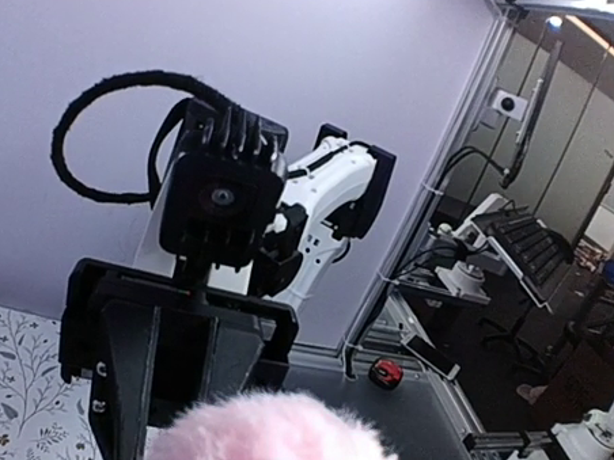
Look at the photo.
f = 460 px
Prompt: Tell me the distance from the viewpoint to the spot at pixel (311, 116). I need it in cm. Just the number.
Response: 68

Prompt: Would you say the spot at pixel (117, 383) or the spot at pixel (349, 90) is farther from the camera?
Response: spot at pixel (349, 90)

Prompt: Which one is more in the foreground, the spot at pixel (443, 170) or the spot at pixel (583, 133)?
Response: spot at pixel (443, 170)

